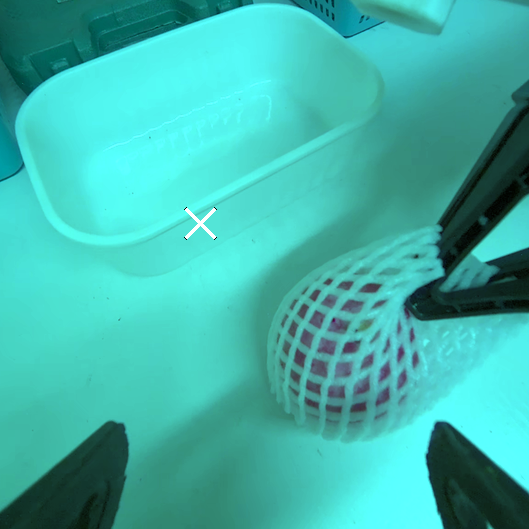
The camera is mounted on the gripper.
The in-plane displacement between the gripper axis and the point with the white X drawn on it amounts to 4.9 cm to the left and 2.1 cm up.
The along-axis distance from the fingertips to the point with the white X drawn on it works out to 12.1 cm.
